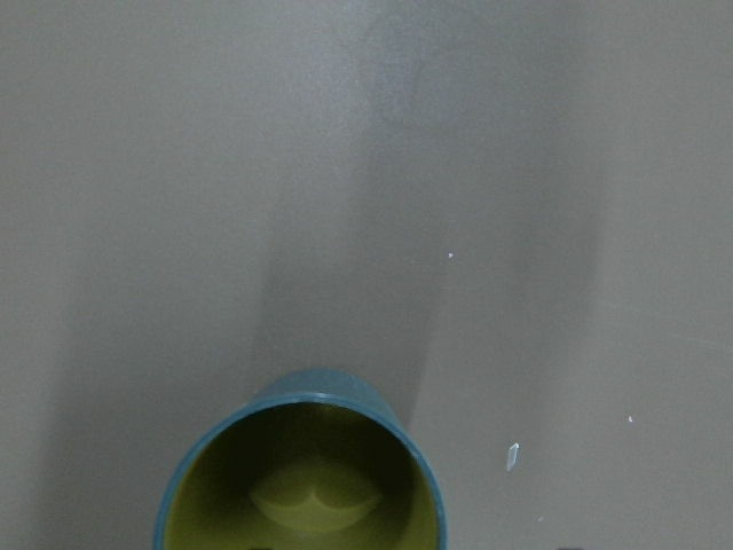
* **the surface at (469, 261) camera range:** 25.9 centimetres.
* **direct distance the surface at (110, 132)–the surface at (680, 363):** 30.0 centimetres.
* **the surface at (680, 363) depth value:** 26.3 centimetres.
* **the surface at (677, 299) depth:** 26.5 centimetres.
